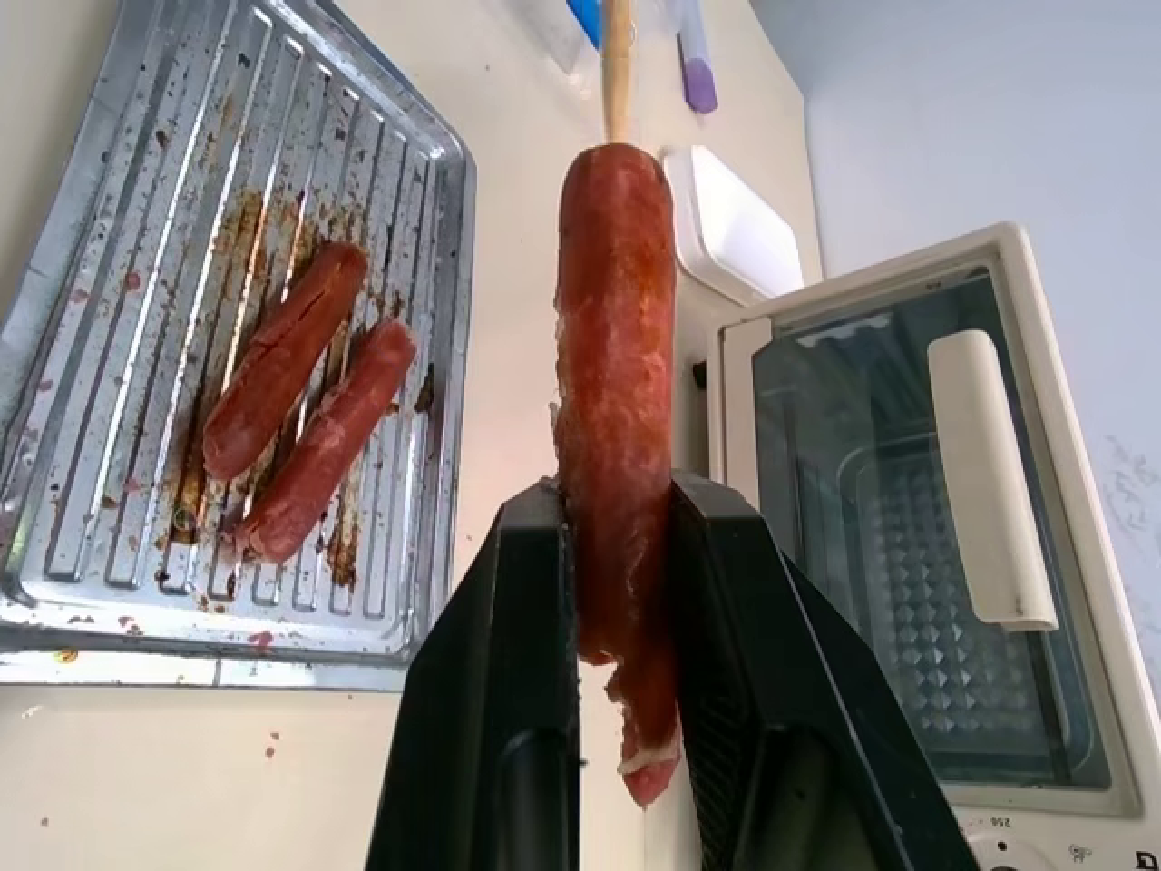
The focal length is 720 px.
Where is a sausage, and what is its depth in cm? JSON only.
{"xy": [612, 325], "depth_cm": 9.2}
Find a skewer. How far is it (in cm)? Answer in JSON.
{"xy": [615, 66], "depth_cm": 12.1}
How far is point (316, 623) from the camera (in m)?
0.211
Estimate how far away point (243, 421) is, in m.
0.190
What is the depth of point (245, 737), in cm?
19.1
